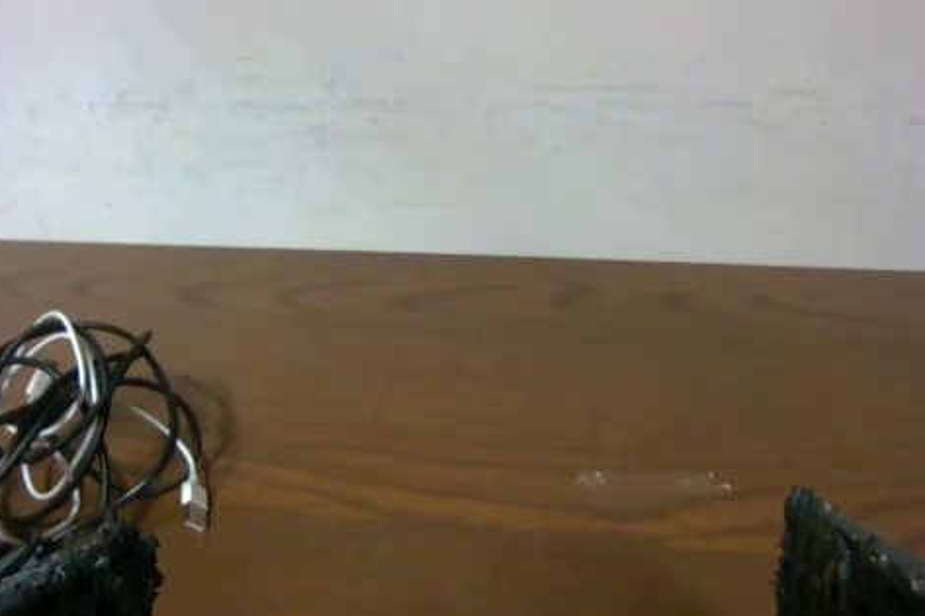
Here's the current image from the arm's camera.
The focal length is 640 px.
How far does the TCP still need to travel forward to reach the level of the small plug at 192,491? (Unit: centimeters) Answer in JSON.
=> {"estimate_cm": 19.8}
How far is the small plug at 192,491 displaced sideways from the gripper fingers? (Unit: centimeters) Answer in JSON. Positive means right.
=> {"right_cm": -13.6}
